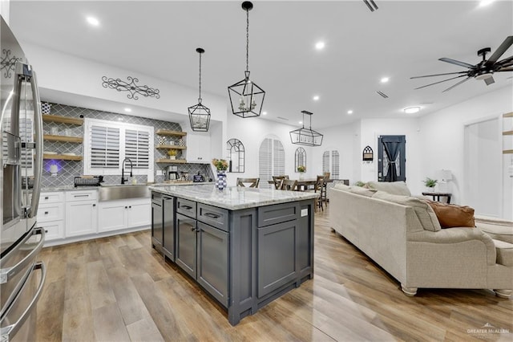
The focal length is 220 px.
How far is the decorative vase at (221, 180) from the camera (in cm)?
295.3
